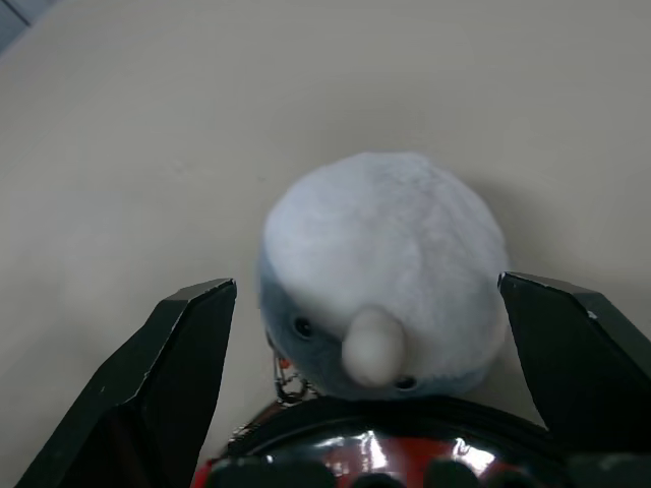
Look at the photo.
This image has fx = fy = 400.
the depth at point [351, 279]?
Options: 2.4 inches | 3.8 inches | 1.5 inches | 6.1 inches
3.8 inches
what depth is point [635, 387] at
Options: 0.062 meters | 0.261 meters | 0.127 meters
0.062 meters
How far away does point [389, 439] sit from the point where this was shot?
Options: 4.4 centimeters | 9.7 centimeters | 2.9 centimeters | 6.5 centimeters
9.7 centimeters
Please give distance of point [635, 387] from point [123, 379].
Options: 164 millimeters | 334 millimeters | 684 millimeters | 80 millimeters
80 millimeters
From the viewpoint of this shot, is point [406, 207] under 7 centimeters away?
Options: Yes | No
No
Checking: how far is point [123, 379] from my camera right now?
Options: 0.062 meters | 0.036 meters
0.062 meters
